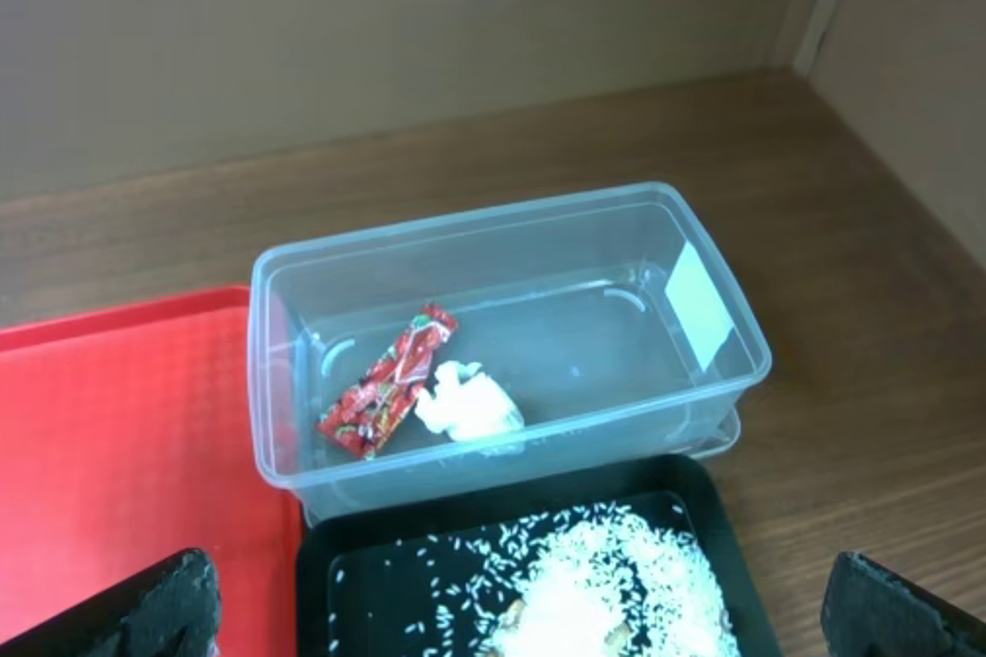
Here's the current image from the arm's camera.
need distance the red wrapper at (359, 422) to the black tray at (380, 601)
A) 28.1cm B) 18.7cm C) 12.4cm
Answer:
C
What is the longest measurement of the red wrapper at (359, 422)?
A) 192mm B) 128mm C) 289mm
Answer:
B
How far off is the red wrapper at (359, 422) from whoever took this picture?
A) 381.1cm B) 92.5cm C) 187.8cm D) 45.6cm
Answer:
D
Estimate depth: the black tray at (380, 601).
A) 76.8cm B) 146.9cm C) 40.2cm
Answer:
C
